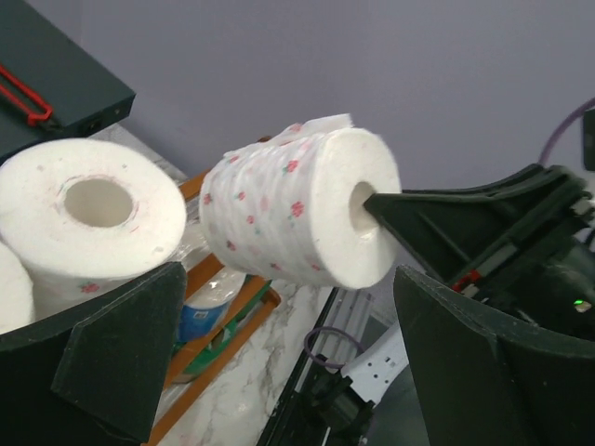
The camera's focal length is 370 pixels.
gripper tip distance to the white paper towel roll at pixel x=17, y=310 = 138mm
